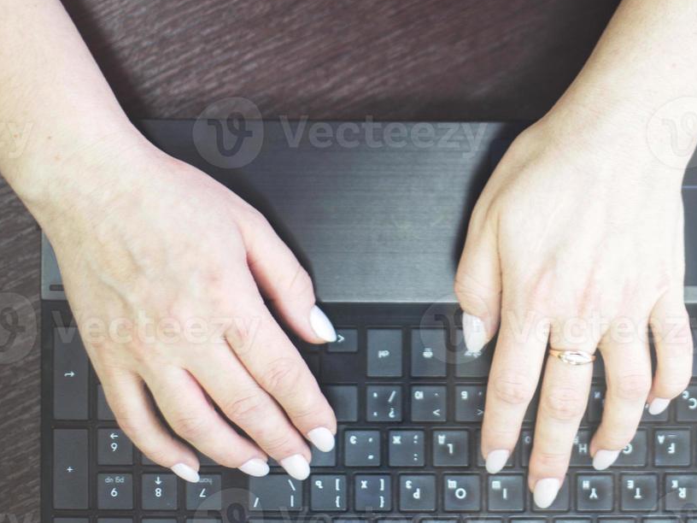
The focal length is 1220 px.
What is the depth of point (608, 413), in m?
0.508
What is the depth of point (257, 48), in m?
0.546
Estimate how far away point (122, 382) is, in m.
0.505
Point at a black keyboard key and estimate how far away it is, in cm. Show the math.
Position in the image: (70, 377)
Edge pixels: (66, 329), (73, 420)
Size in pixels = √((73 − 66)² + (420 − 329)²) = 91 px
Real size ≈ 3.8 cm
Distance = focal length × real size / size in pixels = 1220 × 3.8 / 91 = 50.9 cm
